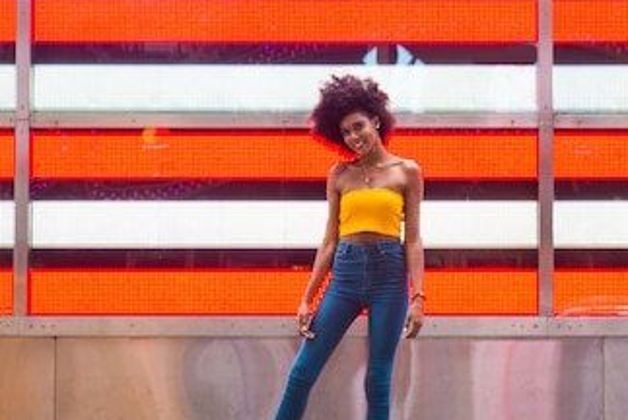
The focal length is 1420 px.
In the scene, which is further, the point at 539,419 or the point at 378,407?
the point at 539,419

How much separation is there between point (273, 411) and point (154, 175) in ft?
5.23

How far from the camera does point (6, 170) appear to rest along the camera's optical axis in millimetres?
8723

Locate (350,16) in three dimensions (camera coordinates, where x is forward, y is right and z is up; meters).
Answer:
(8.66, 0.23, 1.19)

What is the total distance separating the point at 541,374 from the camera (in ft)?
28.0

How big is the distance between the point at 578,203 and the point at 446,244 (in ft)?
2.77

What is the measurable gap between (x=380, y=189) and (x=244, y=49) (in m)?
1.86

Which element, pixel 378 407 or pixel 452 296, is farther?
pixel 452 296

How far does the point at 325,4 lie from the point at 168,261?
6.04 feet

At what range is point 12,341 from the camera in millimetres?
8681

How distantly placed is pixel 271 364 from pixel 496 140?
192cm

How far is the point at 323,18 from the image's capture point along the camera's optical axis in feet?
28.5

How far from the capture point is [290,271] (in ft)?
28.5

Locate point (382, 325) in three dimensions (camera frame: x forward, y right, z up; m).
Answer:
(7.19, 0.34, -0.58)

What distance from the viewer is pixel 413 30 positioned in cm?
863

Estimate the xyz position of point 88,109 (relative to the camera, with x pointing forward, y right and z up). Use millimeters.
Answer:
(8713, -1377, 613)

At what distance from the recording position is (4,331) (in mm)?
8665

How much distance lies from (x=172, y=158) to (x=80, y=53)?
856mm

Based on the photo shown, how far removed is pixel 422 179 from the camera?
799 cm

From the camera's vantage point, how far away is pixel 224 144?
8686 millimetres
